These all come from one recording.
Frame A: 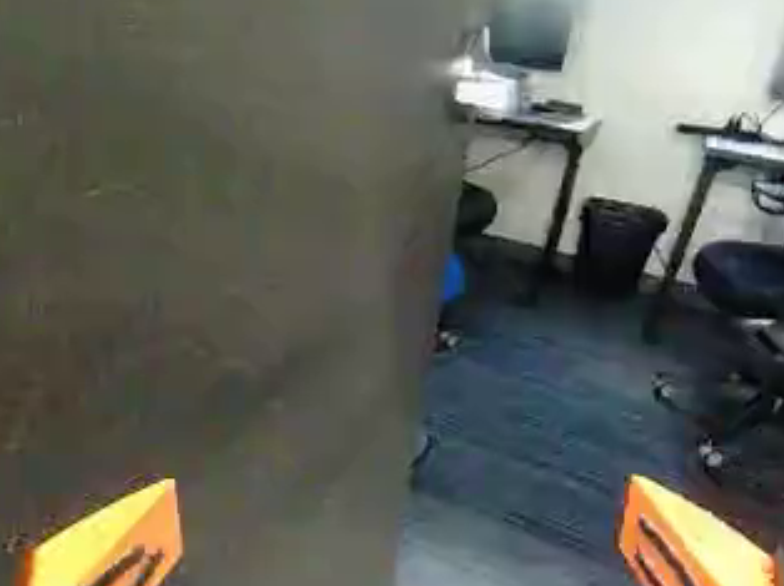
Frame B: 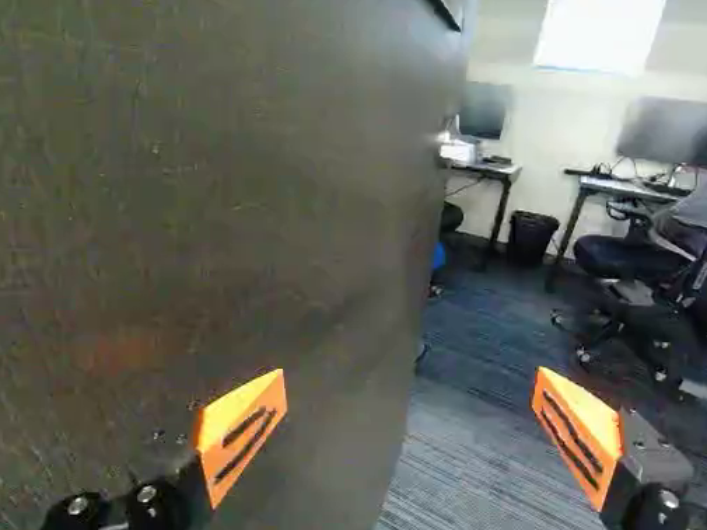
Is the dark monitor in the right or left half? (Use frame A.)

Right

